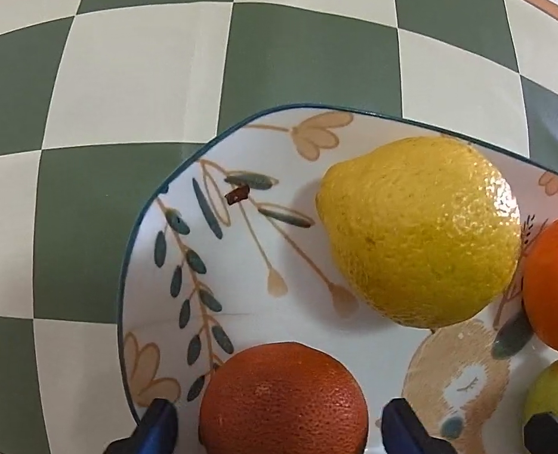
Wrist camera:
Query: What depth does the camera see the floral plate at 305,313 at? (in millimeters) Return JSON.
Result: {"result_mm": 132}
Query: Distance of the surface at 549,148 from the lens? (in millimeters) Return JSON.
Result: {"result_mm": 164}
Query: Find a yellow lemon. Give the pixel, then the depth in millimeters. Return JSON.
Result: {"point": [421, 230], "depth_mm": 93}
